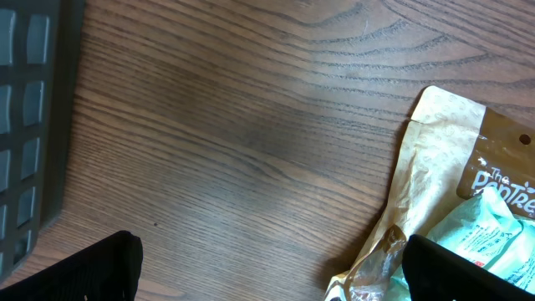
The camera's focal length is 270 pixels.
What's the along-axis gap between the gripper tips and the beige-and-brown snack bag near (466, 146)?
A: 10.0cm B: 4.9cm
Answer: A
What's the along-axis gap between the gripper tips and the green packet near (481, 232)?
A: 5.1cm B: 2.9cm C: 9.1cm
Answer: A
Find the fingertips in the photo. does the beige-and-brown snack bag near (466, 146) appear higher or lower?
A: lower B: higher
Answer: B
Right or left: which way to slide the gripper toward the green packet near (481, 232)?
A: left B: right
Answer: B
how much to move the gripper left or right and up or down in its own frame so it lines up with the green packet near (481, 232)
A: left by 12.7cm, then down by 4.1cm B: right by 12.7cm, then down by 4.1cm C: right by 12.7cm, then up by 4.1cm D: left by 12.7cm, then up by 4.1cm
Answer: B
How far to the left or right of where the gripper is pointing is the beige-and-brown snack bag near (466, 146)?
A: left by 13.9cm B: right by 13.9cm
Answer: B
